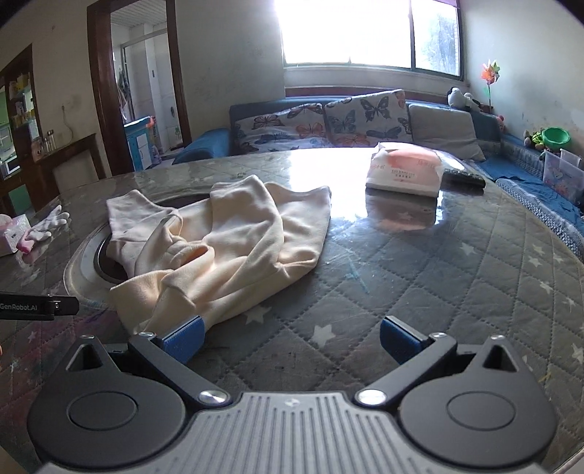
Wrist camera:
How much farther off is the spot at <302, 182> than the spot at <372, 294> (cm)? The spot at <302, 182> is 28.0 centimetres farther back.
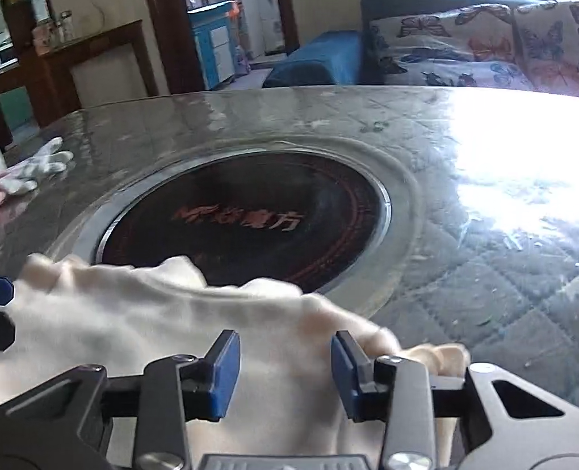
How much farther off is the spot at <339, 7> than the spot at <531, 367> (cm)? The spot at <339, 7> is 170.5 centimetres farther back.
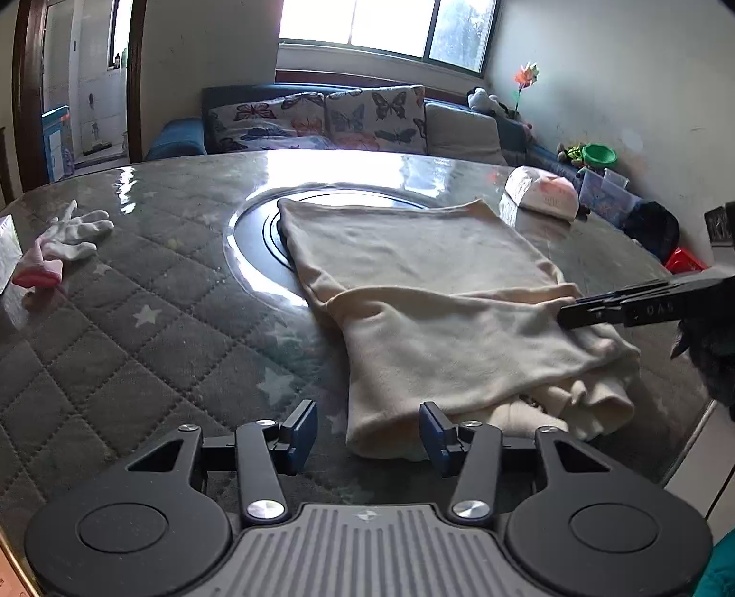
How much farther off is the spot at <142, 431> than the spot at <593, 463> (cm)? The spot at <142, 431> is 8.3 centimetres farther back.
